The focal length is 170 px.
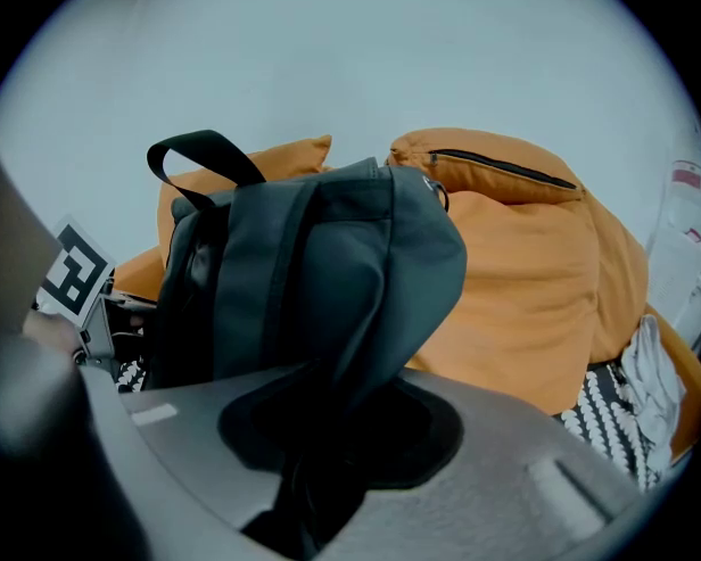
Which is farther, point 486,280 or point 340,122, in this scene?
point 340,122

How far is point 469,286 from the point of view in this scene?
16.1cm

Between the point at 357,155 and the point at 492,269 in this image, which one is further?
the point at 357,155

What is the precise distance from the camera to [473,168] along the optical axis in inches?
6.63

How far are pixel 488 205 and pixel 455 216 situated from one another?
0.178 feet

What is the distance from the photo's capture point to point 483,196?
0.601 feet

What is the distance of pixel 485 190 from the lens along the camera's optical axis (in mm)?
186

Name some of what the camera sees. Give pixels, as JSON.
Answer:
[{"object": "soft backpack", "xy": [324, 273]}]

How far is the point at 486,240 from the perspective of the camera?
159 mm

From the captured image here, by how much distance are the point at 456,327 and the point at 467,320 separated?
0.014 metres

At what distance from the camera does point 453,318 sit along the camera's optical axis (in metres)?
0.159

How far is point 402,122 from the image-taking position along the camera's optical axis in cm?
26.9

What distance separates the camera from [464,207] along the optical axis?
180mm

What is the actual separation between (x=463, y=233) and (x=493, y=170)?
0.358 feet

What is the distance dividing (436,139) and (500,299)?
0.207 m

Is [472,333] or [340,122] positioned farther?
[340,122]

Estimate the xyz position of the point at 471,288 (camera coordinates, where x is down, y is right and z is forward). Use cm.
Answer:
(0.9, 12.8, 16.0)

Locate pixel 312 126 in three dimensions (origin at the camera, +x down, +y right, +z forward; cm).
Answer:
(-34.5, -8.4, 30.2)
